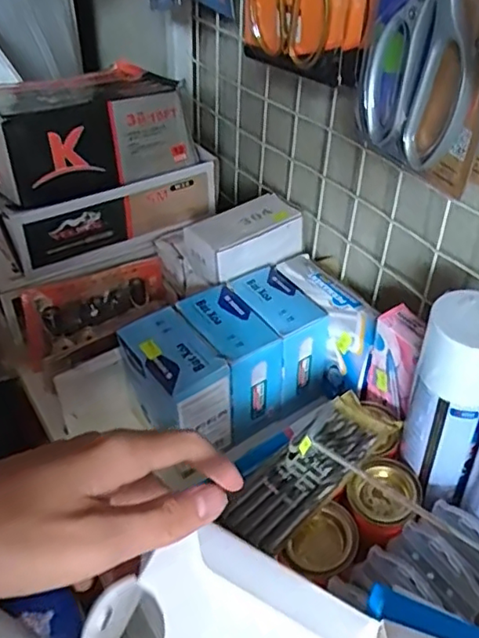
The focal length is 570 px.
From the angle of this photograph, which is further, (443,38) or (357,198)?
(357,198)

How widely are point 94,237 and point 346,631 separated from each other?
0.44m

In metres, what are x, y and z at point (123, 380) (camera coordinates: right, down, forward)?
(-0.102, 0.053, 0.550)

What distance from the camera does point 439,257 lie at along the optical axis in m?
0.48

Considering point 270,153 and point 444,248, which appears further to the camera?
point 270,153

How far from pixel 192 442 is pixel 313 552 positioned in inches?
5.91

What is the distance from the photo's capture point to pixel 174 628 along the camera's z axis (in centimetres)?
30.3

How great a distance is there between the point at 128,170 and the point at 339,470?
37.6 cm

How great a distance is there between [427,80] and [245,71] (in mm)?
324

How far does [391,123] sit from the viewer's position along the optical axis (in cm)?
38.8

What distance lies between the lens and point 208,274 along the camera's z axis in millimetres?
576

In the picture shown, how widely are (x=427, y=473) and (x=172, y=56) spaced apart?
60.6 centimetres

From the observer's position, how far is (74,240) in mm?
602

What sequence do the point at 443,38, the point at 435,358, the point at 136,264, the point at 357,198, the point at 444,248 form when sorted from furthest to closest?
the point at 136,264
the point at 357,198
the point at 444,248
the point at 435,358
the point at 443,38

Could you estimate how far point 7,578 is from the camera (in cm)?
25.9

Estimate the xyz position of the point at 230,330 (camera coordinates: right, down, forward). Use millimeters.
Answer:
(-5, 8, 512)

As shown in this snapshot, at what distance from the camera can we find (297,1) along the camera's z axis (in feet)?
1.45

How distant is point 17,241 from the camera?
1.893 feet

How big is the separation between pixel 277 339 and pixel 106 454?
0.771ft

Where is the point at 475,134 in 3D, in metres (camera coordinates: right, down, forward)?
(0.150, -0.118, 0.340)

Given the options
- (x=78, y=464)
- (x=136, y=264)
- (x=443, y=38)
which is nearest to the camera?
(x=78, y=464)

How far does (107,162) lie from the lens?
0.60 meters

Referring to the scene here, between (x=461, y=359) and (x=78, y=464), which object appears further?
(x=461, y=359)
